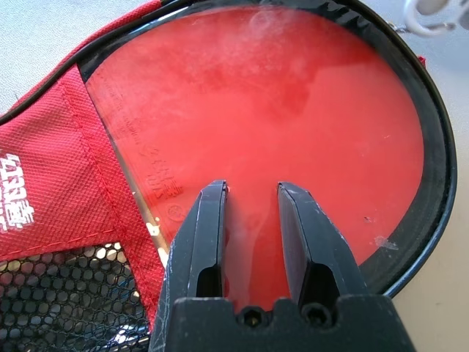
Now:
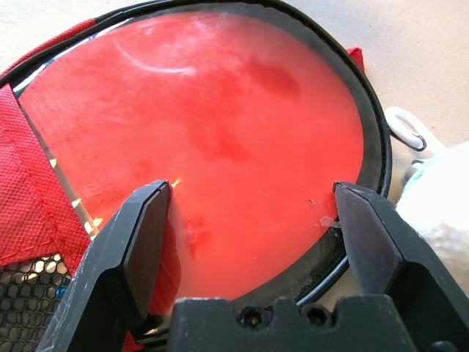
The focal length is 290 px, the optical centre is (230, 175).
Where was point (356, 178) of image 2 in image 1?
[412, 199]
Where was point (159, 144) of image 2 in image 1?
[215, 140]
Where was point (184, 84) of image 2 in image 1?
[243, 81]
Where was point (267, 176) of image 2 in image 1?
[320, 185]
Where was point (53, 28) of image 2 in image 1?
[116, 11]
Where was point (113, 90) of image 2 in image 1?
[173, 81]
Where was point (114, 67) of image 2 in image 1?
[176, 57]
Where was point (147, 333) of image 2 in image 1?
hidden
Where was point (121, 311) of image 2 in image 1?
on the gripper
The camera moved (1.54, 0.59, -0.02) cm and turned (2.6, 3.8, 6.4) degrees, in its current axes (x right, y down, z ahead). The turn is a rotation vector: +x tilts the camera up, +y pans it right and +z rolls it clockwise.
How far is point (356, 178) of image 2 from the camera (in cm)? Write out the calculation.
In image 1: (412, 199)
Lens distortion: small
With the camera's turn undone = (412, 199) rotated by (-2.6, -3.8, -6.4) degrees = (389, 192)
Disparity in x = 389 - 356 = 33 px
Pixels from centre = 389 - 230 = 159 px
Depth = (focal length × move right - pixels from centre × move ahead) / disparity = (290 × 1.54 - 159 × (-0.02)) / 33 = (446.6 - (-3.18)) / 33 = 449.78 / 33 = 13.6 cm
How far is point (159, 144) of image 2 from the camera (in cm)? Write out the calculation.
In image 1: (215, 140)
Lens distortion: small
With the camera's turn undone = (215, 140) rotated by (-2.6, -3.8, -6.4) degrees = (193, 156)
Disparity in x = 193 - 159 = 34 px
Pixels from centre = 193 - 230 = -37 px
Depth = (focal length × move right - pixels from centre × move ahead) / disparity = (290 × 1.54 - (-37) × (-0.02)) / 34 = (446.6 - 0.74) / 34 = 445.86 / 34 = 13.1 cm
